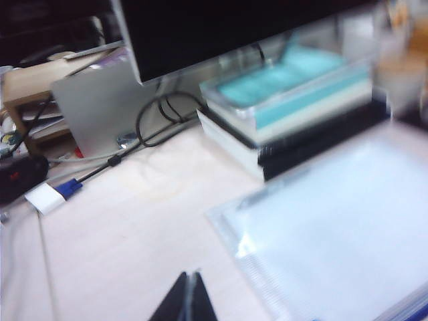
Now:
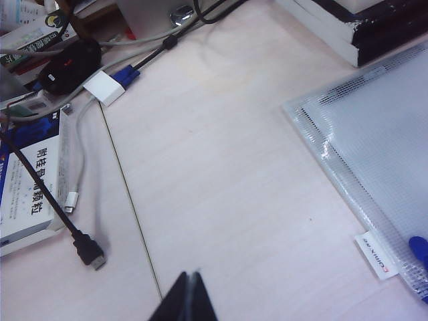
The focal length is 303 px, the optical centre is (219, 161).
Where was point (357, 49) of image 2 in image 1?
[262, 168]
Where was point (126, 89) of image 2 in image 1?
[66, 200]
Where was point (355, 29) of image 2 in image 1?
[258, 153]
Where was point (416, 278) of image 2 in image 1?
out of view
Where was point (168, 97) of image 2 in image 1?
[106, 206]
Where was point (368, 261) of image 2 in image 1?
out of view
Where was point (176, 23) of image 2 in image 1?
[122, 146]
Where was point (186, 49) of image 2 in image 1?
[128, 166]
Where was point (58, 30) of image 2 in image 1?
[11, 147]
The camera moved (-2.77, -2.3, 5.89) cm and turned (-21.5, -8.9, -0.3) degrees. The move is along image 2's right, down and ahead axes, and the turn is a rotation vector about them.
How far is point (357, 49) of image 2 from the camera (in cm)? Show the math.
In image 1: (262, 168)
Lens distortion: small
Corrected for the turn = (262, 168) rotated by (21.5, 8.9, 0.3) degrees = (317, 48)
Parallax in x = 317 − 357 = -40 px
Pixels from centre = 317 − 219 = 98 px
Depth = (focal length × move right − pixels from centre × move ahead) / parallax = (303 × (-2.77) − 98 × 5.89) / (-40) = (-839.31 − 577.22) / (-40) = -1416.53 / (-40) = 35.4 cm
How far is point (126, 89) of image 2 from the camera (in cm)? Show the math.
In image 1: (66, 200)
Lens distortion: small
Corrected for the turn = (66, 200) rotated by (21.5, 8.9, 0.3) degrees = (119, 85)
Parallax in x = 119 − 126 = -7 px, too small to triangulate
Depth ≈ 46.4 cm
